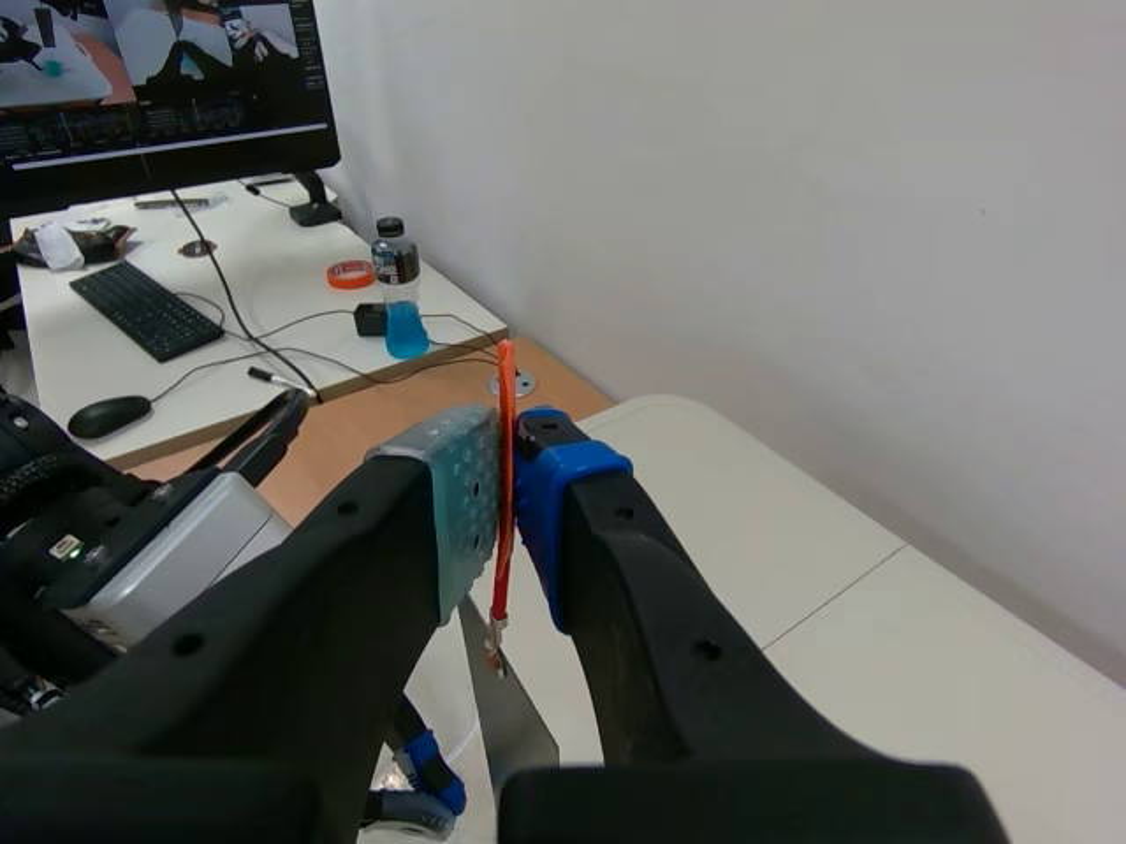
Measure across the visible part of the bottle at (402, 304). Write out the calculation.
Real span ≈ 22.7 cm
Edges: (390, 219), (411, 358)
Span in pixels = √((411 - 390)² + (358 - 219)²) = 141 px
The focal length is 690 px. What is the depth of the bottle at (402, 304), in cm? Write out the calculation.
Depth = focal length · real span / span in pixels = 690 · 22.7 / 141 = 111.1 cm
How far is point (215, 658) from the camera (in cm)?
6.2
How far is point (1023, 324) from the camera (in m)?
0.540
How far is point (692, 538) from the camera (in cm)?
54.4
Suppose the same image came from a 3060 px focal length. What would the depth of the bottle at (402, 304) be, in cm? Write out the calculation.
Depth = focal length · real span / span in pixels = 3060 · 22.7 / 141 = 492.6 cm
